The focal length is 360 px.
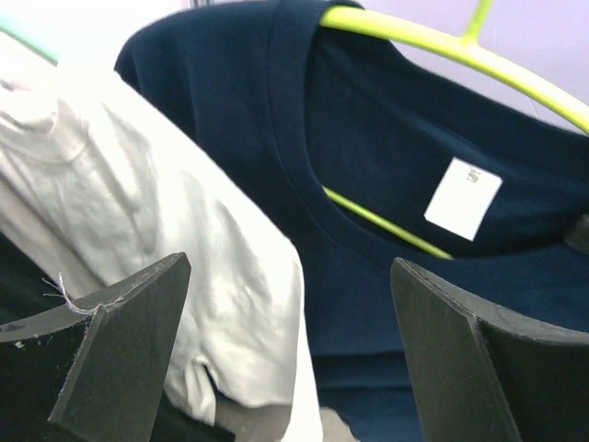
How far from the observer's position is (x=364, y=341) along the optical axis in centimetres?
26.7

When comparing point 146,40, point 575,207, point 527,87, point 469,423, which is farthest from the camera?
point 146,40

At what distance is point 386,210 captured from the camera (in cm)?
21.9

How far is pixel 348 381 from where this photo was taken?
0.30 metres

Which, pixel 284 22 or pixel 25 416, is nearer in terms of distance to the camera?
pixel 25 416

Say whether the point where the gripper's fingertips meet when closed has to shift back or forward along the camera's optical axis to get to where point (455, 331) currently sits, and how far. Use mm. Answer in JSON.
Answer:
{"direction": "back", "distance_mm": 58}

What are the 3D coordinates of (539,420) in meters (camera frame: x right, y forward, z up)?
(0.044, 0.064, -0.036)

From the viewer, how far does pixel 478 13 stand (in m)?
0.14

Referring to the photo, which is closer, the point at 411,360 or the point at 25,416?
the point at 25,416

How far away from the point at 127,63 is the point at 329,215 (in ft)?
0.55

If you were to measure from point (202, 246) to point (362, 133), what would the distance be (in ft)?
0.39

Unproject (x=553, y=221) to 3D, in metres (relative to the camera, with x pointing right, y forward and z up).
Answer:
(0.129, 0.178, 0.001)

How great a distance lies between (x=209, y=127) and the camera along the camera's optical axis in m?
0.23

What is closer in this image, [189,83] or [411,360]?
[411,360]

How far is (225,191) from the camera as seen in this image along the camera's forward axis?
0.685 ft

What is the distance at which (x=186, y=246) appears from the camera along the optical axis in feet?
0.76

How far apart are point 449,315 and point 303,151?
140 millimetres

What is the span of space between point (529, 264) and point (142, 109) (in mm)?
230

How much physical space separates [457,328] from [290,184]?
0.16 m

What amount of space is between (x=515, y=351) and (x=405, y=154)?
14.6 centimetres

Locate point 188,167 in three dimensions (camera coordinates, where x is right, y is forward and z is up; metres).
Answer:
(-0.060, 0.202, 0.031)

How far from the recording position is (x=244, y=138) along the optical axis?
22.4 cm

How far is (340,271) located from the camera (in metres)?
0.25

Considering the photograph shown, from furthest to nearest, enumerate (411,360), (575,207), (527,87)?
(575,207)
(527,87)
(411,360)

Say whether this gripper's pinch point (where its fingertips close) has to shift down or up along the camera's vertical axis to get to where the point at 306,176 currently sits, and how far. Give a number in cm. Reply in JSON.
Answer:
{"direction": "up", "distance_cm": 4.5}

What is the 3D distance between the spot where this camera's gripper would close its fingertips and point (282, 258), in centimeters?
8.2

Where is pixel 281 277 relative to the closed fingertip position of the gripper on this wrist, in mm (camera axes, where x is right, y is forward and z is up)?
(-6, 83, -18)
